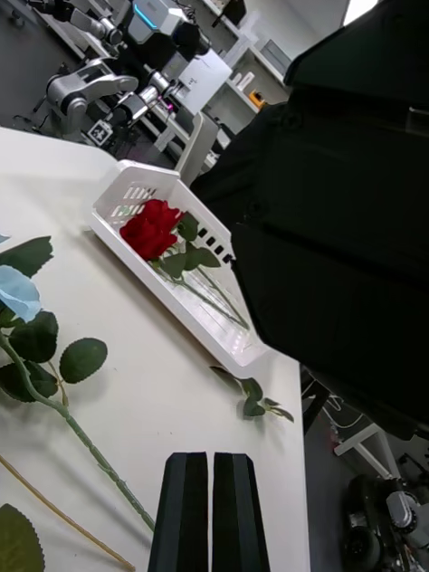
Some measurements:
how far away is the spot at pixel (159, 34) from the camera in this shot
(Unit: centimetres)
around 174.6 centimeters
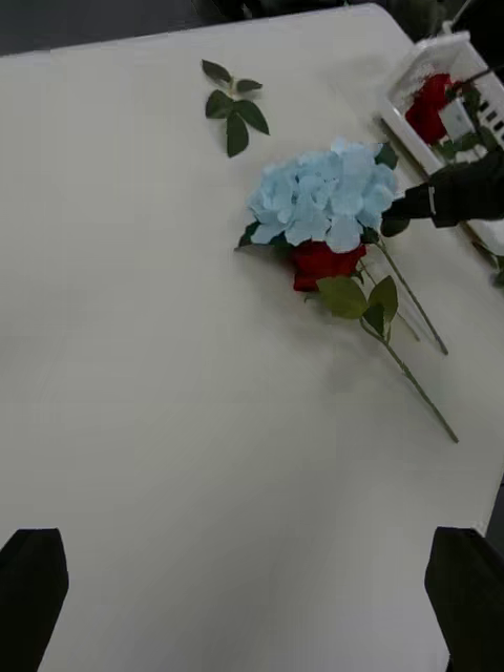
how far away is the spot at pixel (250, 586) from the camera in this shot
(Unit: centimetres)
around 32.9 centimeters
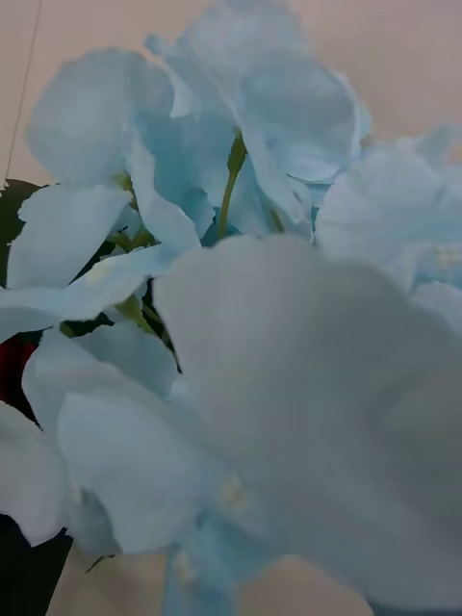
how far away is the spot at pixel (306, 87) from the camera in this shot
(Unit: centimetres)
around 9.5 centimeters
